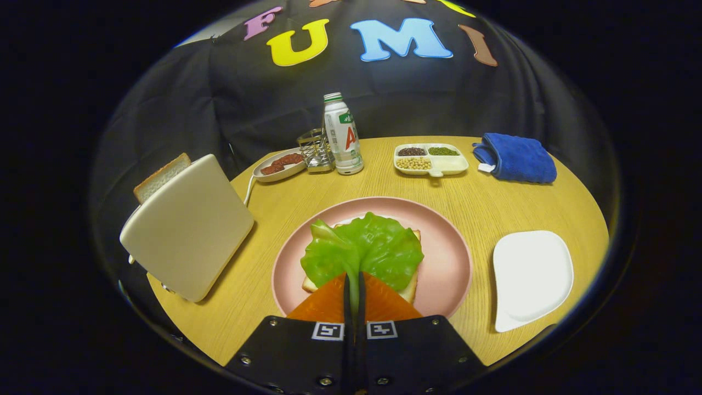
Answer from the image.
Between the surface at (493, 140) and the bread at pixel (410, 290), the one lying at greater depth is the surface at (493, 140).
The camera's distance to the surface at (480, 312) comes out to 111 mm.
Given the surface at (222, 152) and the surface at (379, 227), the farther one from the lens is the surface at (222, 152).
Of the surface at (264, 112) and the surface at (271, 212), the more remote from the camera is the surface at (264, 112).
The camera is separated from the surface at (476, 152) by 362 mm.
